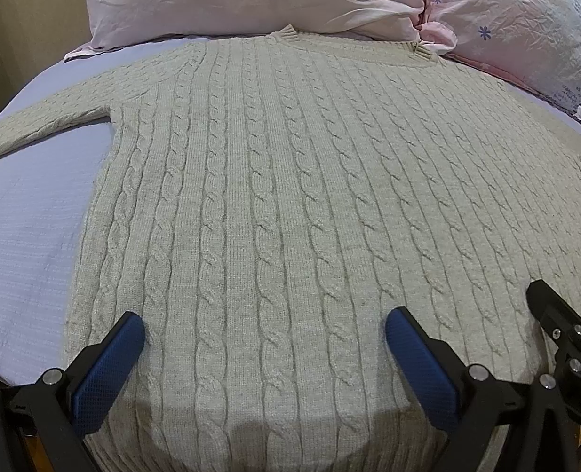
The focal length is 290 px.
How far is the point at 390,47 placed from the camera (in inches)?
13.07

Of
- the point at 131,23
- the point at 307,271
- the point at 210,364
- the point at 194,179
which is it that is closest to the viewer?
the point at 210,364

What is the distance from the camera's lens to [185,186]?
148mm

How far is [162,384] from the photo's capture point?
91mm

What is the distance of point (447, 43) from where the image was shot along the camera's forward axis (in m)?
0.335

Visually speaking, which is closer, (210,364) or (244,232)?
(210,364)

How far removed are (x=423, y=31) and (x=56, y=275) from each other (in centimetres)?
53.8

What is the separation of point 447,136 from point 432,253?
121mm

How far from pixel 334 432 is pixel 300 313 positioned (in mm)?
49

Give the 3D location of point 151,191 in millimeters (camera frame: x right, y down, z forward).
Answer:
(-75, -24, 144)

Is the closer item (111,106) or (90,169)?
(90,169)

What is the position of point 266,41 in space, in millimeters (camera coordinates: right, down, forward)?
(-25, -243, 304)

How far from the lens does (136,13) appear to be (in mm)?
293

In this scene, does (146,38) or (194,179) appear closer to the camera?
(194,179)

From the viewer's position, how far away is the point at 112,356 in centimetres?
7.6

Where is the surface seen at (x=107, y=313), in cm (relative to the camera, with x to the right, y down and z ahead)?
(-7.7, 3.4, 10.3)

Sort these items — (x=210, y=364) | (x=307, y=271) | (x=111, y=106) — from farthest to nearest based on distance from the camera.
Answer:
(x=111, y=106) → (x=307, y=271) → (x=210, y=364)

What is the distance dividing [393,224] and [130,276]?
12.9 centimetres

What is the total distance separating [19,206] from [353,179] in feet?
0.753

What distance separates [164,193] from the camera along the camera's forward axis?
0.144 metres

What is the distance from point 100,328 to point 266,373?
0.234ft

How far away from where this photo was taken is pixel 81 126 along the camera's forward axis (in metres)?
0.193

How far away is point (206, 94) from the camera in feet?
0.687
